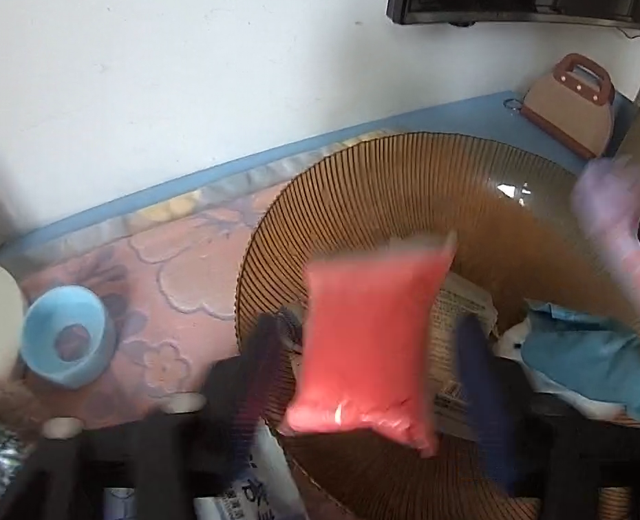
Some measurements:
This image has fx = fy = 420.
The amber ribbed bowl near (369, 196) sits 27cm from the camera.
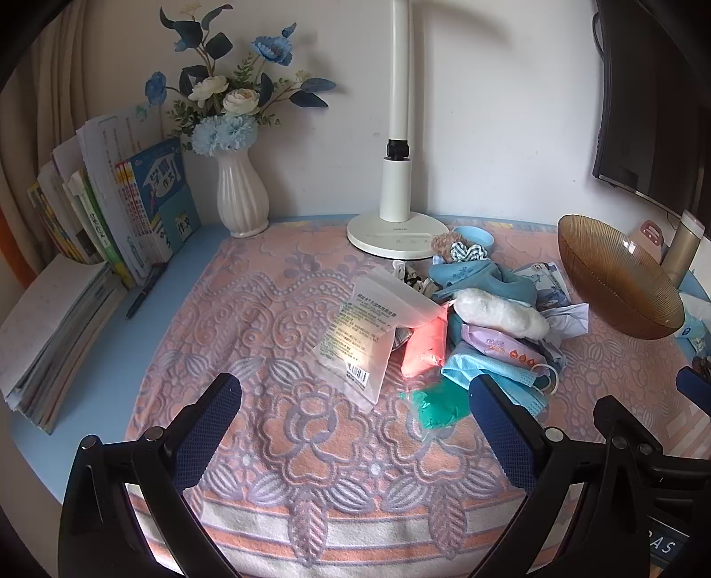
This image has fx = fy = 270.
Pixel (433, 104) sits 35cm from the camera.
